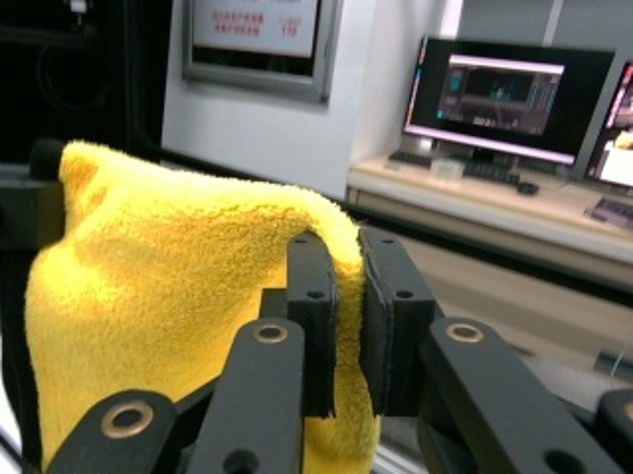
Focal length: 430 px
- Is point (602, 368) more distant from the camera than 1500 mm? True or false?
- False.
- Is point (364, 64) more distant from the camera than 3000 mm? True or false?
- False.
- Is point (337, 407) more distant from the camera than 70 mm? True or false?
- True.
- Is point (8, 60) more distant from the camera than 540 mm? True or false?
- True.
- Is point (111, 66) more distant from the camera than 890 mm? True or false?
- True.
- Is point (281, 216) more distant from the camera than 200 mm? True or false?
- False.
